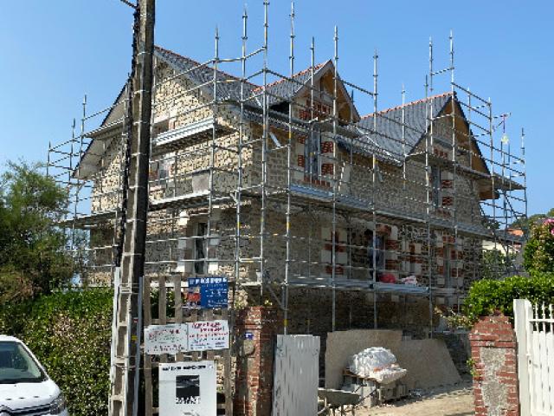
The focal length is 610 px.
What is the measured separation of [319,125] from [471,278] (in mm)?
9414

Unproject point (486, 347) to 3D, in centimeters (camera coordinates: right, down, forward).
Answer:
(292, 194, 845)

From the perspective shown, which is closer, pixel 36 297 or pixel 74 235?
pixel 36 297

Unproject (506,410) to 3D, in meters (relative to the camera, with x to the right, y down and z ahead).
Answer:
(3.10, 2.72, 8.17)

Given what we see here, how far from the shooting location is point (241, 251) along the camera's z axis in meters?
14.6

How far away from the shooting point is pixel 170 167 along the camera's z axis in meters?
17.5

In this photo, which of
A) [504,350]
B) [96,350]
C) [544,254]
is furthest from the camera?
[544,254]

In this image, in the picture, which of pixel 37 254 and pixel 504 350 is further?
pixel 37 254

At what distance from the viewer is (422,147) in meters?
20.0

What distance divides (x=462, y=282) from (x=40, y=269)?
14102mm

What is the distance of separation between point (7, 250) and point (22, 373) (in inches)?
254

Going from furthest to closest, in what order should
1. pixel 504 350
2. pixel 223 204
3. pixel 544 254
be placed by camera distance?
pixel 223 204
pixel 544 254
pixel 504 350

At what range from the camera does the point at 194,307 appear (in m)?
9.76

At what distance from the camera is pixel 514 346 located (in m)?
8.20

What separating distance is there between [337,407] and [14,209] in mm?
9380

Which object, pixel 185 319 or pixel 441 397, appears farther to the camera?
pixel 441 397

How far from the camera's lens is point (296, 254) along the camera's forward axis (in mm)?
15539

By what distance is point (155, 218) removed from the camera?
17234mm

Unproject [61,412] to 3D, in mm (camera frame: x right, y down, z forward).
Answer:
(-2922, 2769, 8234)

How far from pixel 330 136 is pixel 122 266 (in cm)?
854

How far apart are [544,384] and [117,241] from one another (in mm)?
6917

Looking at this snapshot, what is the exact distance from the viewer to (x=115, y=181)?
19.4m

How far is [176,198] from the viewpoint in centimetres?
1478
